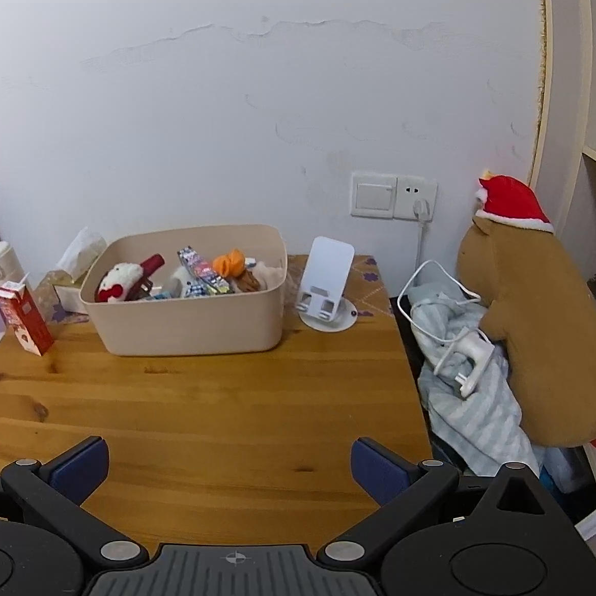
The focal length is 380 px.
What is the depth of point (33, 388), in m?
0.471
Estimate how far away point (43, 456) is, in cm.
39.0
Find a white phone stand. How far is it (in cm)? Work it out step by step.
Position in the image: (323, 310)
Endpoints: (325, 237), (325, 331)
Size in pixels = 331 − 237 = 94 px
True size ≈ 12.5 cm
Distance = focal length × true size / size in pixels = 380 × 12.5 / 94 = 50.5 cm
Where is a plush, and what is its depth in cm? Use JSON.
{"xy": [541, 310], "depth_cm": 38.9}
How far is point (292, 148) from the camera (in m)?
0.522
